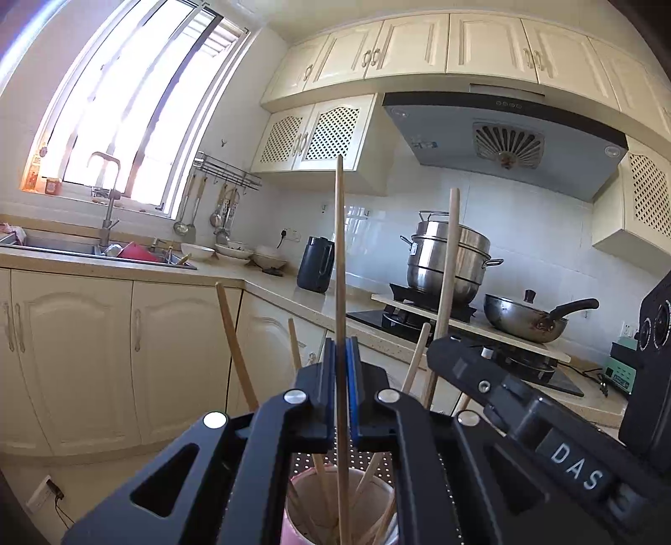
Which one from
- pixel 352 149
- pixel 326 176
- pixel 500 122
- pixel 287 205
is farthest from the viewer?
pixel 287 205

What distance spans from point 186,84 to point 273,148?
69.3 cm

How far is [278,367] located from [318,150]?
0.97 m

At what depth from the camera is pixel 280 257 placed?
1.52 meters

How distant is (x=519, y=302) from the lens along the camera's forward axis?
61.0 cm

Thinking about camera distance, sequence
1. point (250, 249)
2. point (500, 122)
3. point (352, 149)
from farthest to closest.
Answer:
point (250, 249), point (352, 149), point (500, 122)

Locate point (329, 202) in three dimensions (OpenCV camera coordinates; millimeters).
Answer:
(-45, -451, 1452)

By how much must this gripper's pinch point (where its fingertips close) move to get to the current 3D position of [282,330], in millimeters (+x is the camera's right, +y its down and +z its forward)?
(-179, 128, 678)

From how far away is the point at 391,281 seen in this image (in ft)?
4.06

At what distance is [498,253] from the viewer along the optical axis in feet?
3.17

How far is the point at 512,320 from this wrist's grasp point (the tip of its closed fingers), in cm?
69.1

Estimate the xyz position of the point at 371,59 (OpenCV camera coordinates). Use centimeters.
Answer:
(15.7, -101.7, 85.6)

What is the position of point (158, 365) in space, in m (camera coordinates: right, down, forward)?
(-0.593, 0.282, 0.672)

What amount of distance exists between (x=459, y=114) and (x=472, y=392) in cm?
88.8

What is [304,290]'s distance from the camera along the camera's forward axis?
104.3 cm

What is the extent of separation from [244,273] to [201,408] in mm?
606

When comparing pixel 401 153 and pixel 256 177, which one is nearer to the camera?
pixel 401 153

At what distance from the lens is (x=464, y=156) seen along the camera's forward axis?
0.92 meters

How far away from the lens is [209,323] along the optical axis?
2.711 ft

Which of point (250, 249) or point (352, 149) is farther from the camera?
point (250, 249)

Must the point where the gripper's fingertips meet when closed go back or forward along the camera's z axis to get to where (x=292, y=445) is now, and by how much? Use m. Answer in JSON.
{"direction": "back", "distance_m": 0.066}

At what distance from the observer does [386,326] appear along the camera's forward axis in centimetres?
73.4

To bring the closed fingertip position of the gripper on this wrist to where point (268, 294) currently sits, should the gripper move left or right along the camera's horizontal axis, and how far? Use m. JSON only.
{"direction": "left", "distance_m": 0.233}

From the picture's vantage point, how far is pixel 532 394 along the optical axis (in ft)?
0.21

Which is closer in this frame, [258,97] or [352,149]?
[352,149]

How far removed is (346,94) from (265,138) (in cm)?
59.1

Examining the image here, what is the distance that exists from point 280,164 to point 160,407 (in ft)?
4.16
